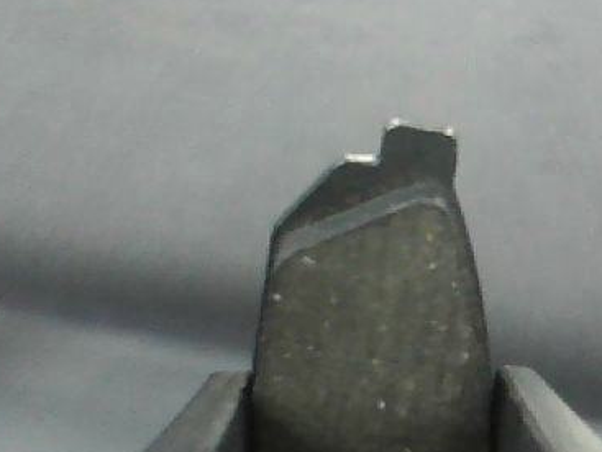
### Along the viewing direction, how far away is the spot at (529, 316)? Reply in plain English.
Its depth is about 17.7 inches.

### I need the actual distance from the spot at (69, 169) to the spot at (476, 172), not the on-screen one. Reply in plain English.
About 11.0 inches, straight-line.

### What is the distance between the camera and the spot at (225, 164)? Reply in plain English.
Its depth is about 22.4 inches.

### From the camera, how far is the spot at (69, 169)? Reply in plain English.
Its depth is about 22.6 inches.

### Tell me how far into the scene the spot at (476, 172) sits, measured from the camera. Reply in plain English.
I'd estimate 21.6 inches.

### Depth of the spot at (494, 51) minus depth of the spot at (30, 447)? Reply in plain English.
Approximately -28.5 inches.

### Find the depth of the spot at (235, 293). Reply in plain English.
Its depth is about 19.1 inches.

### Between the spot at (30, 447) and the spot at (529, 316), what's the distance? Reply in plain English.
Estimated: 45.9 inches.

